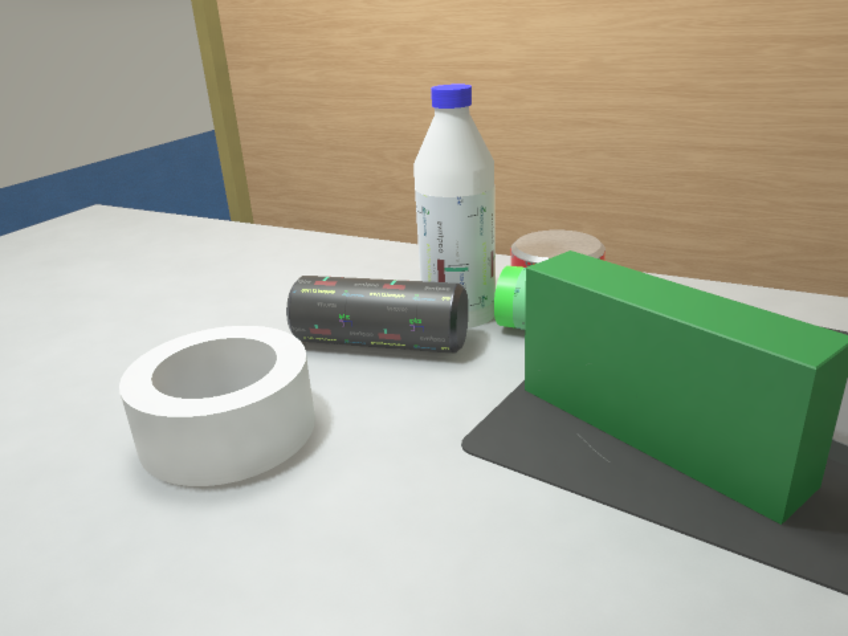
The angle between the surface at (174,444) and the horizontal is 90°.
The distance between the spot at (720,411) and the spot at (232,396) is 26.4cm.
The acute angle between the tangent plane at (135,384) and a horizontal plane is 0°.
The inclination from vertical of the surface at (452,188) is 0°.
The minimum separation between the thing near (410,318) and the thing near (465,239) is 0.7cm.
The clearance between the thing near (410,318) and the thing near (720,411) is 6.2cm.
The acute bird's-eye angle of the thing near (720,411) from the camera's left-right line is 51°.
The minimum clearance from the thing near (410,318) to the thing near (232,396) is 4.8cm.
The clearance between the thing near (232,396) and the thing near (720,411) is 14.2cm.
